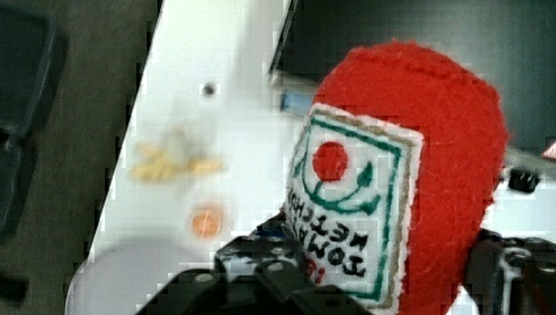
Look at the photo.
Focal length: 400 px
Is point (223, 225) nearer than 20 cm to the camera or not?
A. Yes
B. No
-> B.
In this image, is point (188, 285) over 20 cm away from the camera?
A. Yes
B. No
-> B.
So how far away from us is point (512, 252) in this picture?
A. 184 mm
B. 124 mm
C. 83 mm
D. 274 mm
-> B.
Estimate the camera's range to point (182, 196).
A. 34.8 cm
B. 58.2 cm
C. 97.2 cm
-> B.
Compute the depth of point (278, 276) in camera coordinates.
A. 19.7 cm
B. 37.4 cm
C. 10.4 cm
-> C.
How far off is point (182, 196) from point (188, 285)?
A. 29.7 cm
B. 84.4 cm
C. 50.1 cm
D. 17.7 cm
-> C.
